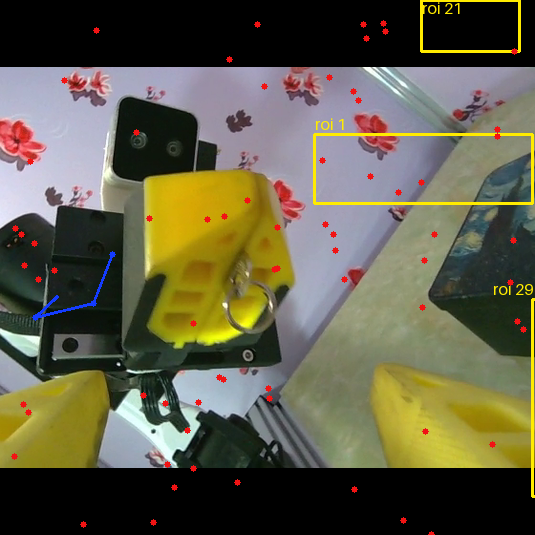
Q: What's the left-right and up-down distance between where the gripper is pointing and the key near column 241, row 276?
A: 0.0 inches right, 0.6 inches up
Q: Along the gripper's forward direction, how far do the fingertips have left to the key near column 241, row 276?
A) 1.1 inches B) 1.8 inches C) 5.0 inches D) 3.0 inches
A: A)
